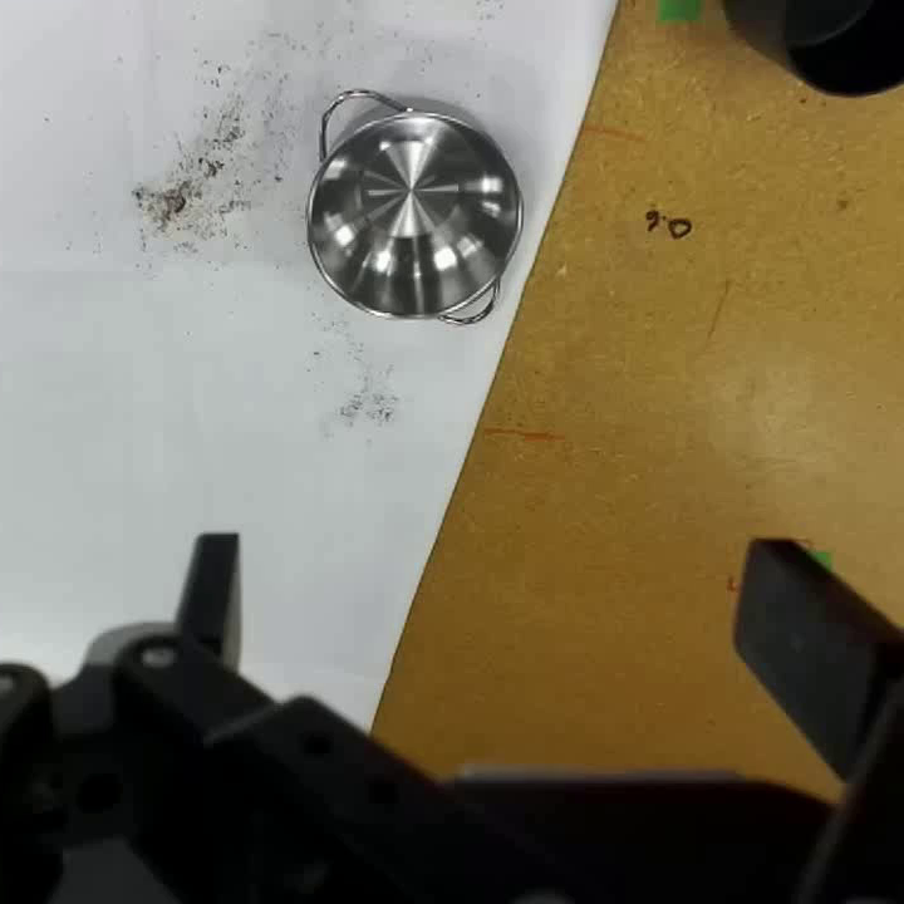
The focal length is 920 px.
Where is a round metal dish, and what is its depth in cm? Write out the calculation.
Position in the image: (416, 186)
Endpoints: (311, 193), (519, 226)
Apparent size = √((519 − 311)² + (226 − 193)²) = 211 px
Real size ≈ 12.3 cm
Depth = focal length × real size ÷ apparent size = 920 × 12.3 ÷ 211 = 53.6 cm
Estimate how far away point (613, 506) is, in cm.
69.4
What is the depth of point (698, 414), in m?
0.644
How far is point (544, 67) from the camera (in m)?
0.517
